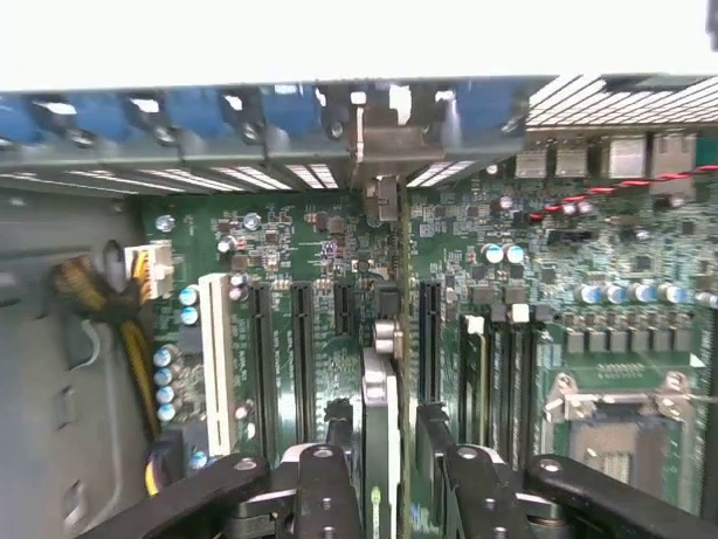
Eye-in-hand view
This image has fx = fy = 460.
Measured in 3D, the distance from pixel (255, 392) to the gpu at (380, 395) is 9.0 centimetres.
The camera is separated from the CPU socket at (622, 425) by 22.8 centimetres.
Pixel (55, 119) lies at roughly 10.6 centimetres from the camera.
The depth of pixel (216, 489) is 8.7 centimetres.
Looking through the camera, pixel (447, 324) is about 22.5 centimetres away.
